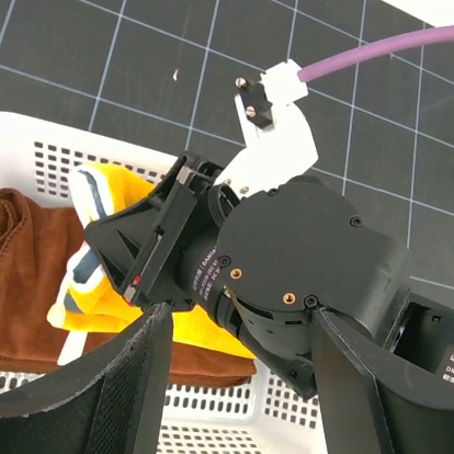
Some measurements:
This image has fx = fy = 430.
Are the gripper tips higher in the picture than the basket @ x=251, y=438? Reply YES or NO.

YES.

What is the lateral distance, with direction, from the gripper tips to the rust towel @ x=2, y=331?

Probably 20.5cm left.

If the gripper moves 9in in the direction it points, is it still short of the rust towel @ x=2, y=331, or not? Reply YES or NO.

NO

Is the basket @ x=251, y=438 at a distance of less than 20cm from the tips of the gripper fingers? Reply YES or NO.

NO

